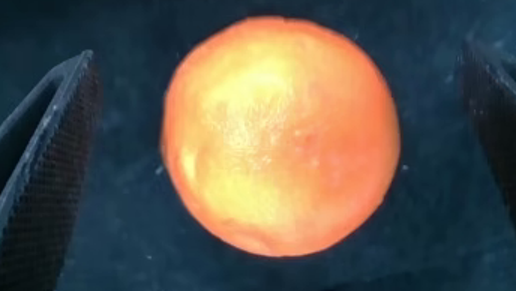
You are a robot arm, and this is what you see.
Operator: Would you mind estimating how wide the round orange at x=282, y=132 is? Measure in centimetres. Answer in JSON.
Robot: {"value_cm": 6.3}
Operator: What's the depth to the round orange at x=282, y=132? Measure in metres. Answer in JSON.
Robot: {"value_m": 0.122}
